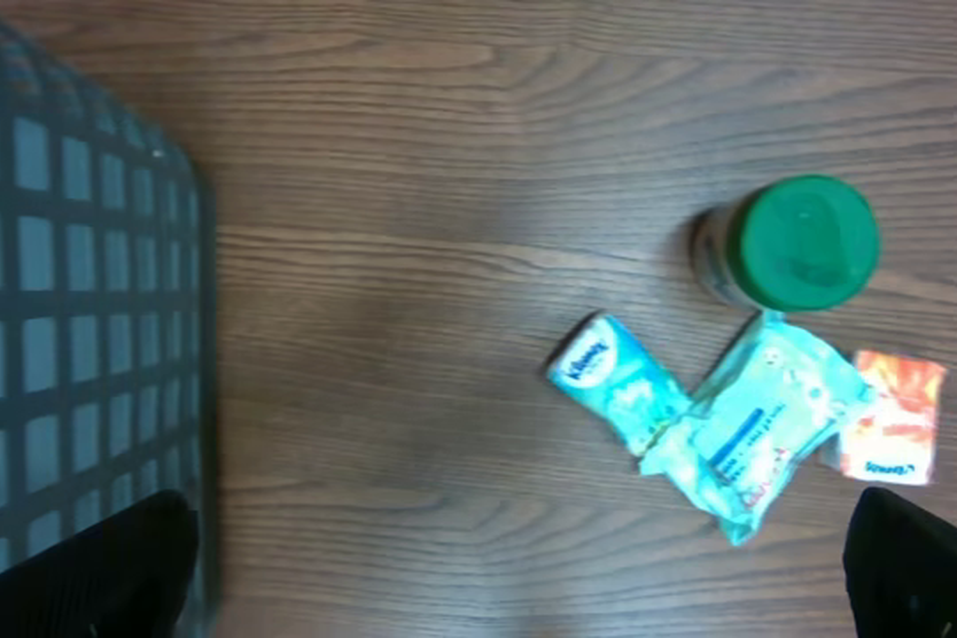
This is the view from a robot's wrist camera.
1. Which side is the jar located at (785,245) on compared to the packet located at (603,369) in the image, right or left? Return JSON.
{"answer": "right"}
2. I need the orange pack located at (883,449) at the packet located at (603,369). Do I move it left or right in the picture? Return JSON.
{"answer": "left"}
3. Tell me whether the packet located at (603,369) needs to go down or up in the image to reach the jar located at (785,245). Return JSON.
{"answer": "up"}
4. Is the gripper opening of 30 mm too narrow to fit around the jar located at (785,245)? Return JSON.
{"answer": true}
5. With fingers that open to 90 mm, is the packet located at (603,369) narrow enough for the gripper to close around it? Return JSON.
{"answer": true}
6. To get the orange pack located at (883,449) to the jar located at (785,245), which way does it have to go in the frame: down or up? Return JSON.
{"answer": "up"}
